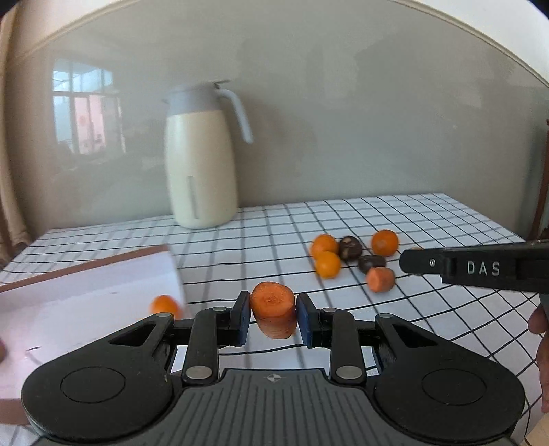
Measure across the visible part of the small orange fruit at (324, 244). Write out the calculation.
Real span: about 3.8 cm
Opposite edges: (310, 248), (337, 242)
Span in the image = sqrt((337 - 310)^2 + (248 - 242)^2) = 28 px
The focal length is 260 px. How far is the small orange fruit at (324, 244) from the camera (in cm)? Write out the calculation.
Depth = focal length * real span / span in the image = 260 * 3.8 / 28 = 35.3 cm
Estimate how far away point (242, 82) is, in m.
0.471
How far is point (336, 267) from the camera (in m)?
0.309
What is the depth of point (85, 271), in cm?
27.9
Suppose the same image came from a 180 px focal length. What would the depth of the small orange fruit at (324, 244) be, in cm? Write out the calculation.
Depth = focal length * real span / span in the image = 180 * 3.8 / 28 = 24.4 cm
